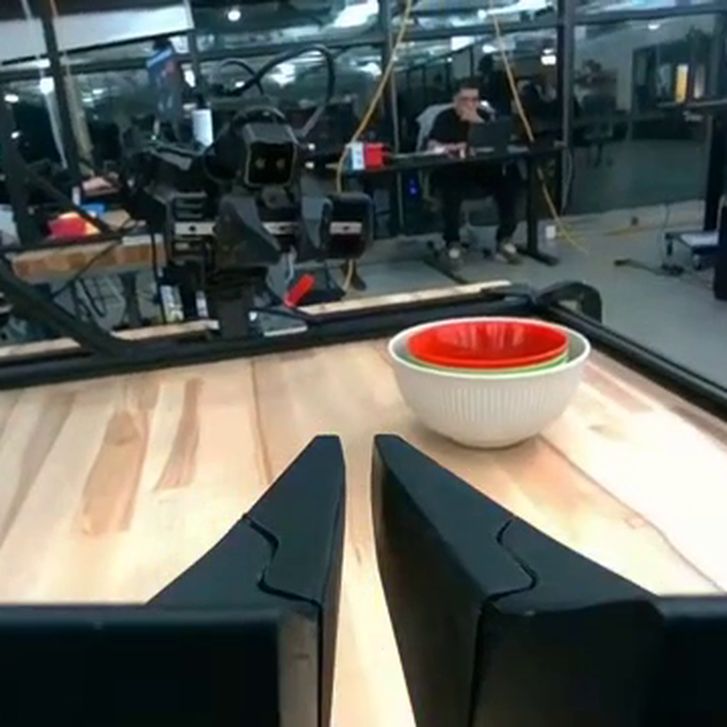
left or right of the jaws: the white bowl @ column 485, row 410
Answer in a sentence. The side of the gripper that the white bowl @ column 485, row 410 is on is the right.
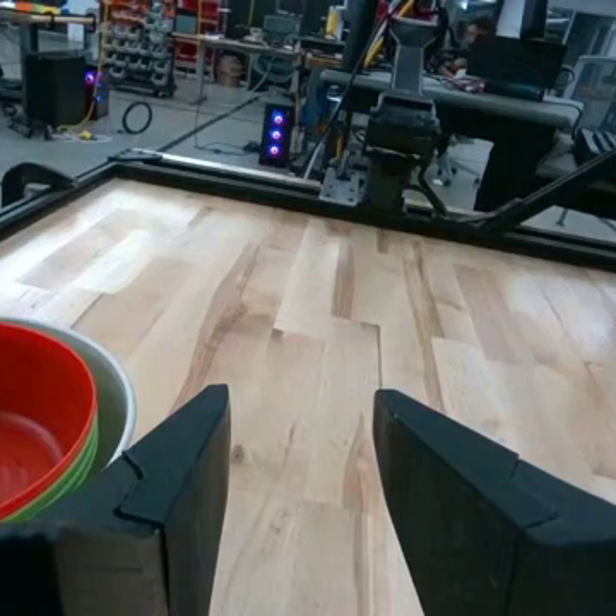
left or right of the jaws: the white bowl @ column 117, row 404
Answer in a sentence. The side of the gripper that the white bowl @ column 117, row 404 is on is the left.
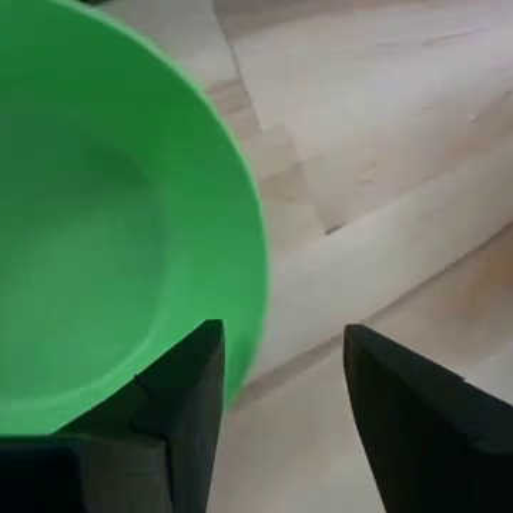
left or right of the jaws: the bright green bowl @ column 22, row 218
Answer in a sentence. The side of the gripper that the bright green bowl @ column 22, row 218 is on is the left.
